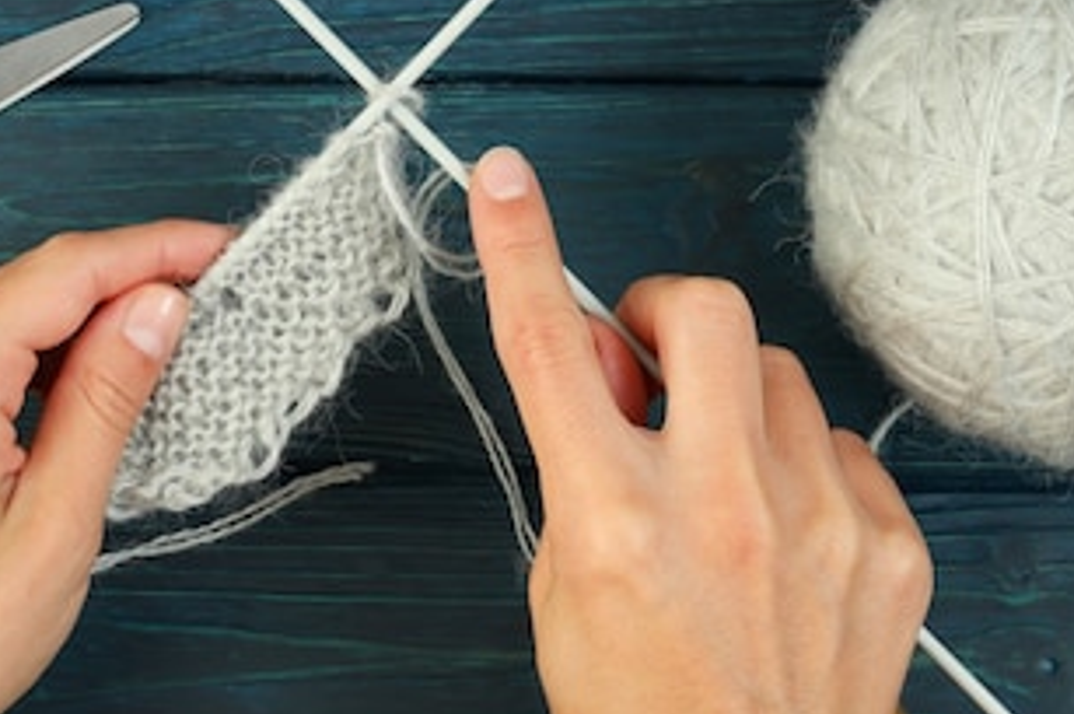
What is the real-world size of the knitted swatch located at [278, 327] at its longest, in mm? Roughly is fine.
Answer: about 104 mm
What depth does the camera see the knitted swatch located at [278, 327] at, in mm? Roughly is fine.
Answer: about 570 mm
